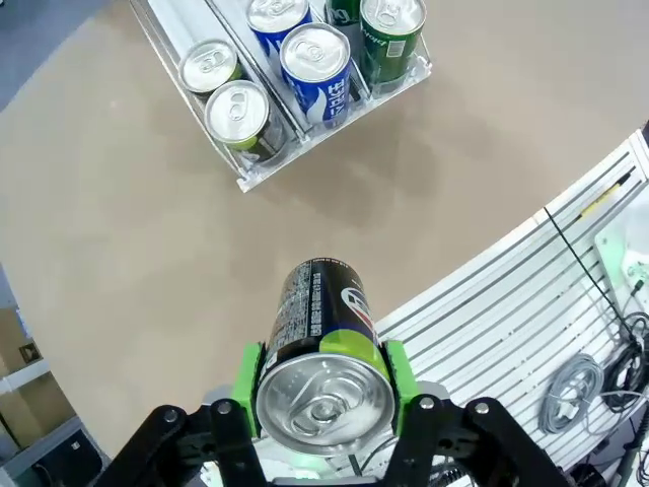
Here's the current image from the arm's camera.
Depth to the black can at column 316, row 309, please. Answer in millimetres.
145 mm
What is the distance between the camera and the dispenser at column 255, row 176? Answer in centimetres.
38.2 cm
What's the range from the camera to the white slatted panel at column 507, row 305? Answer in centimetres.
51.4 cm
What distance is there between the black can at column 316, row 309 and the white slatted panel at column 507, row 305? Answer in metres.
0.471 m
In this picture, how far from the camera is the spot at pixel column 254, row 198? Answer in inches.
15.5 in
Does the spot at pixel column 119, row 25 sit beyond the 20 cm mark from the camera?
Yes
